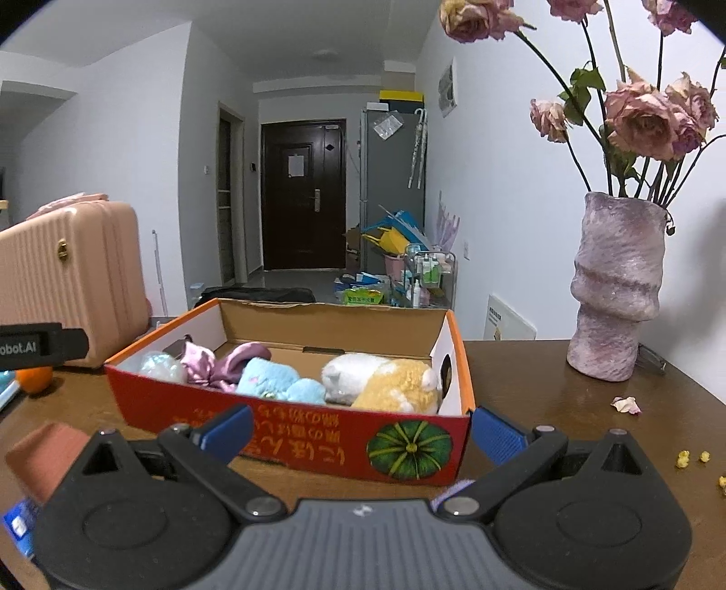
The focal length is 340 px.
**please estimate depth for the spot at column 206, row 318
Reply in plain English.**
The camera depth at the spot at column 206, row 318 is 42.6 centimeters.

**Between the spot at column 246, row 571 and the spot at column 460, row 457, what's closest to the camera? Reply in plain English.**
Comparing the spot at column 246, row 571 with the spot at column 460, row 457, the nearer to the camera is the spot at column 246, row 571.

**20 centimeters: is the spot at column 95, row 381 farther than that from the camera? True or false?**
true

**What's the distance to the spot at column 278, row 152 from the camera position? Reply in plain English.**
The depth of the spot at column 278, row 152 is 405.9 centimeters.

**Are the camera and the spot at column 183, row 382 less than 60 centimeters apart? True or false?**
true

